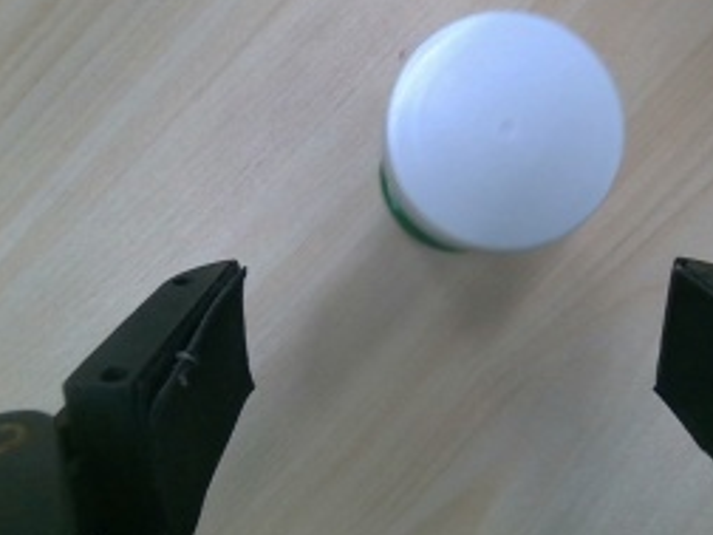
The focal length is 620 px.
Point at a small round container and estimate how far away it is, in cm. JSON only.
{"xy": [505, 137], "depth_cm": 8.7}
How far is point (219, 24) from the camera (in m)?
0.151
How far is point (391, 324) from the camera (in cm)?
15.6
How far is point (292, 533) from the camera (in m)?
0.156
